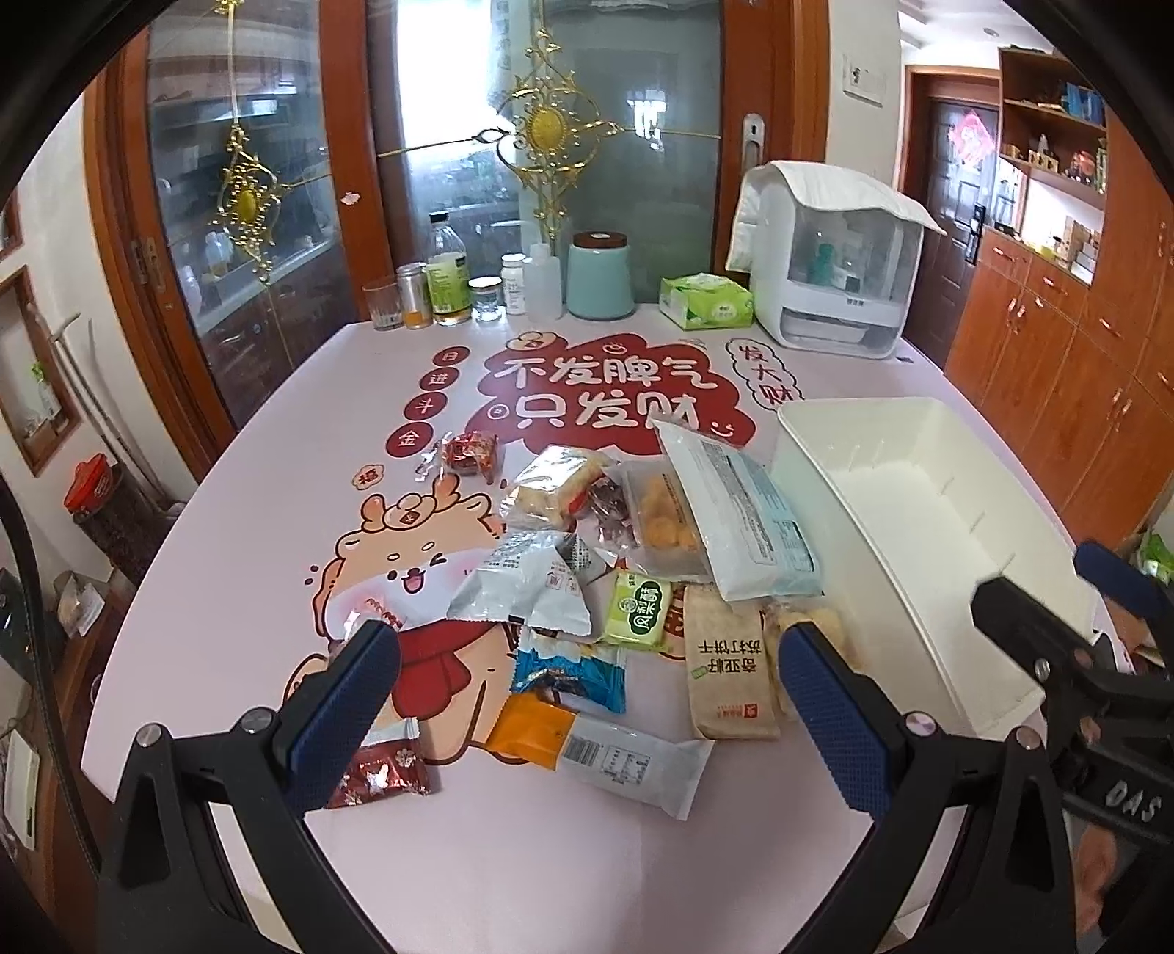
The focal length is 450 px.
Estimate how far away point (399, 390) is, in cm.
56.1
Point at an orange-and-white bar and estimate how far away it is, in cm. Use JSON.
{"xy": [599, 745], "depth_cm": 23.4}
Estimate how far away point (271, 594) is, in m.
0.326
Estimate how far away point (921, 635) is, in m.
0.199
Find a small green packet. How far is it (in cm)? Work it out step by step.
Position in the image: (637, 611)
Edges: (608, 605), (666, 617)
Apparent span = sqrt((666 - 608)^2 + (617 - 605)^2) = 59 px
True span ≈ 4.1 cm
Depth = focal length * true span / apparent span = 450 * 4.1 / 59 = 31.3 cm
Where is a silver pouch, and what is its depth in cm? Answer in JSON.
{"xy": [525, 588], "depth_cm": 28.2}
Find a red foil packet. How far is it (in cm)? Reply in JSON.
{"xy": [382, 767], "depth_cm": 22.5}
